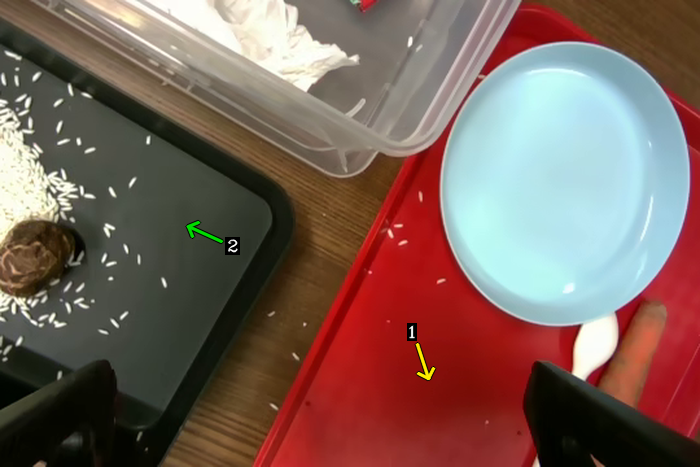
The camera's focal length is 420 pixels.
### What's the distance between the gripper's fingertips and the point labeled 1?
approx. 21.7 cm

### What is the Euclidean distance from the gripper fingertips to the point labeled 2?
approx. 18.3 cm

